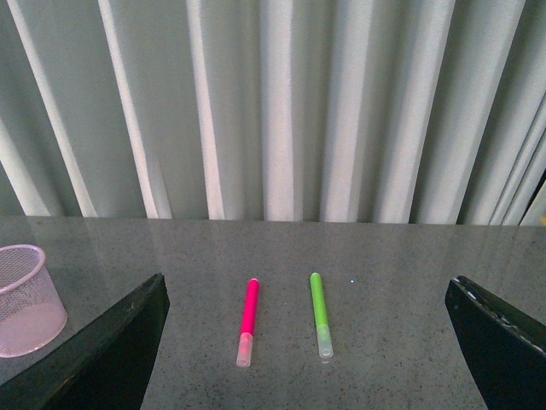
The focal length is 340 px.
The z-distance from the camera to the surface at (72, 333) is 42cm.
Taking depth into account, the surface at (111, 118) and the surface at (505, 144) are 67cm apart.
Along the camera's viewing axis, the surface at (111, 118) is 61cm out.
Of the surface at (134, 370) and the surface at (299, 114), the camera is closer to the surface at (134, 370).
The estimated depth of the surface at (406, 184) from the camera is 60cm.
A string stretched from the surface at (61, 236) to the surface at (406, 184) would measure 63cm.
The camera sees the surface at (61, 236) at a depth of 61cm.
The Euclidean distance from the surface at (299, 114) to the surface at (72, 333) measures 45cm.
